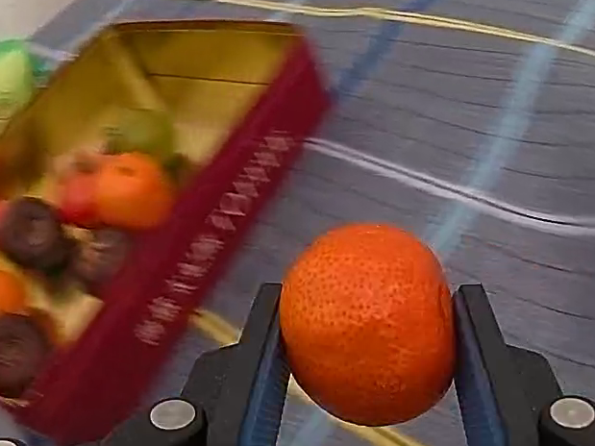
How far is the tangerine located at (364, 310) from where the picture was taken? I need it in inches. 3.9 in
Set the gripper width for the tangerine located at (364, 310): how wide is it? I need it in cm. 3.1 cm
